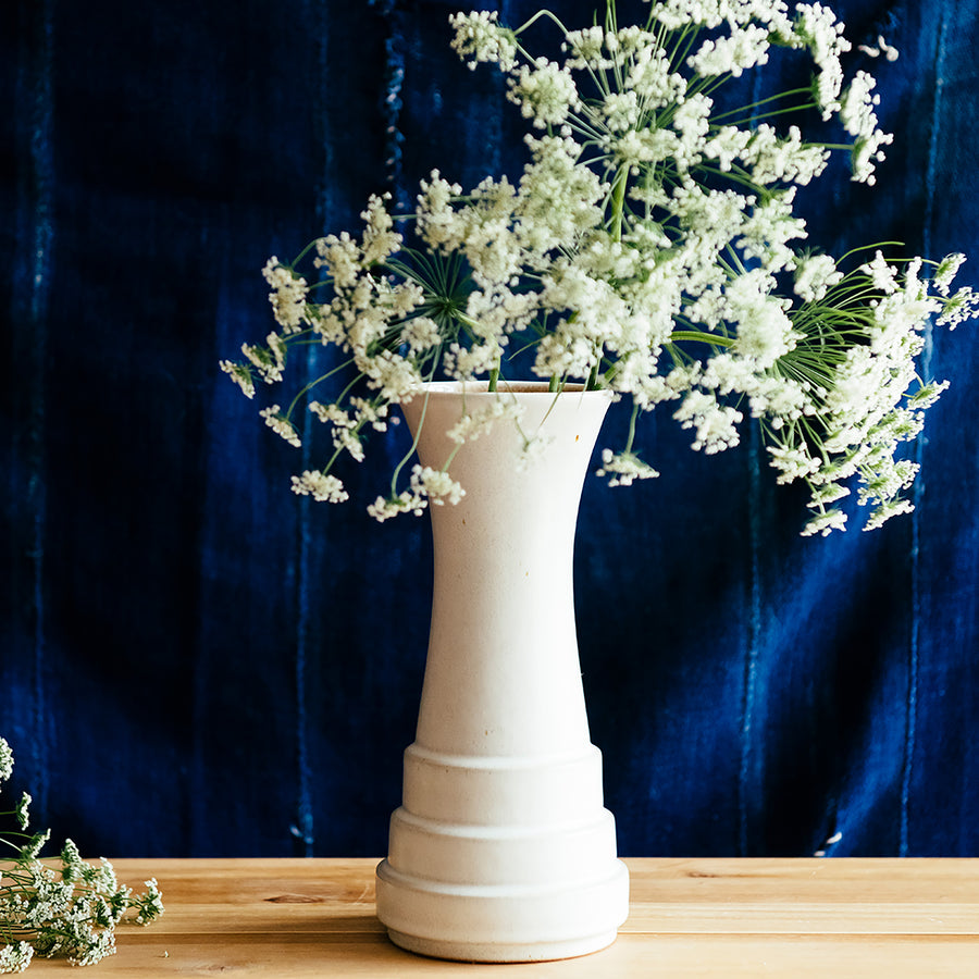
Operator: does the white ceramic vase sit further than 100 cm away from the lens
(Y/N)
Robot: N
Operator: The vase rim further away than the surface at (395, 137)? (Y/N)
Robot: N
Operator: Compare the ridged ring on vase base near (502, 916) with the surface at (889, 643): which one is closer to the camera?
Robot: The ridged ring on vase base near (502, 916)
Operator: The surface at (517, 359) is how far from the camera?
Robot: 115.1 cm
Operator: I need the actual distance from the white ceramic vase near (503, 706) to the surface at (829, 742), not the on-screen one.
Robot: 38.2 cm
Operator: How far away from the viewer does the surface at (829, 742) sit?
Robot: 118.1 cm
